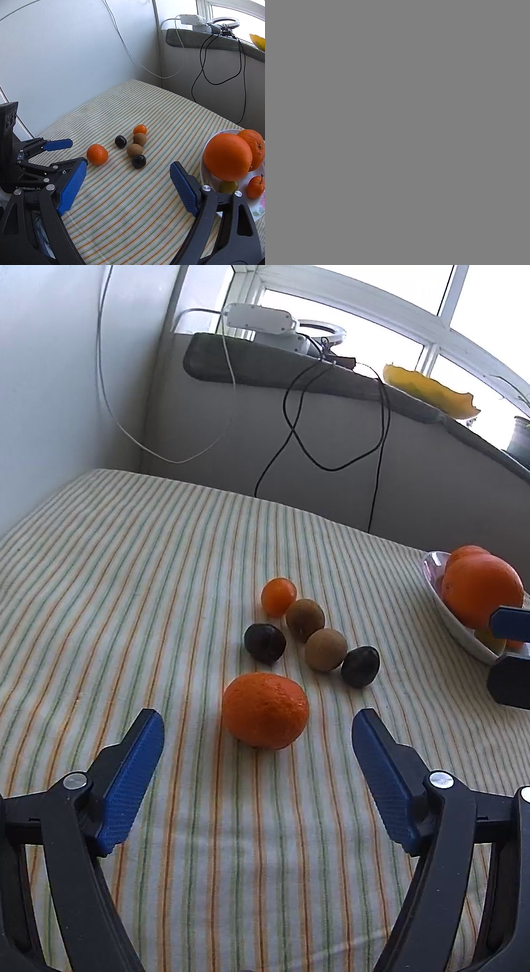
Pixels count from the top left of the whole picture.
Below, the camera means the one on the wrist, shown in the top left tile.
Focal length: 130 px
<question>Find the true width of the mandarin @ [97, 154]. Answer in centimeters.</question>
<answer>3.9</answer>
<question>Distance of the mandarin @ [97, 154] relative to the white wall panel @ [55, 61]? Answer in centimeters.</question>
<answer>28.3</answer>
